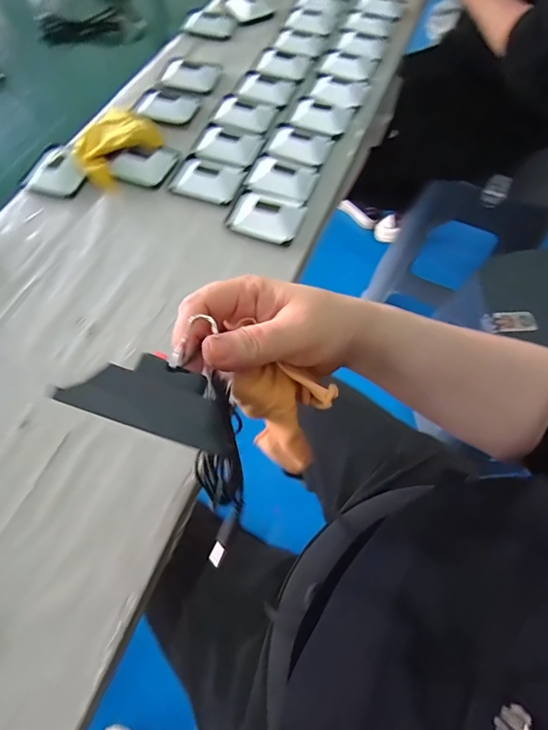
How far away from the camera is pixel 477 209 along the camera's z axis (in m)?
0.949

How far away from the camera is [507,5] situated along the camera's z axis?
62.4 cm

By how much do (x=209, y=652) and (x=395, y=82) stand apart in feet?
2.681

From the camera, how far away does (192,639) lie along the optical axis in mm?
408

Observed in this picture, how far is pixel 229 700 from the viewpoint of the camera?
1.178 feet

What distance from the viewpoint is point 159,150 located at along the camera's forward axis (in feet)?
1.629

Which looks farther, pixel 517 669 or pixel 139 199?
pixel 139 199

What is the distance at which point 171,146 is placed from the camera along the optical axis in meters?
0.514

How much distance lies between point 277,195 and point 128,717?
107.2 centimetres

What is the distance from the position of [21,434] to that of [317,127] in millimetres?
508

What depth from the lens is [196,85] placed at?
1.943 ft

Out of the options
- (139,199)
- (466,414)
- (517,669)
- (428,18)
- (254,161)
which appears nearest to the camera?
(517,669)

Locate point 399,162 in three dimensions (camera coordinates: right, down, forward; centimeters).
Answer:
(28.3, -45.5, 91.4)

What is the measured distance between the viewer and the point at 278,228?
447 millimetres

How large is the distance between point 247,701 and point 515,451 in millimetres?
306

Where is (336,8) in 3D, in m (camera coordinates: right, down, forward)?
(0.105, -0.602, 0.686)

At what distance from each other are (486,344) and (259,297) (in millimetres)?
170

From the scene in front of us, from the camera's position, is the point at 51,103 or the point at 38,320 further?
the point at 51,103

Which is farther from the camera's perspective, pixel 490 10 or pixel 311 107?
pixel 490 10

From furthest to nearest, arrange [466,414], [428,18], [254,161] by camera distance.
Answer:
1. [428,18]
2. [254,161]
3. [466,414]

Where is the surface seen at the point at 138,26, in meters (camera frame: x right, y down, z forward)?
(-0.217, -0.543, 0.652)

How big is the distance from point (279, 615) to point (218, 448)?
280 mm

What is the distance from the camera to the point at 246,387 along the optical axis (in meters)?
0.223
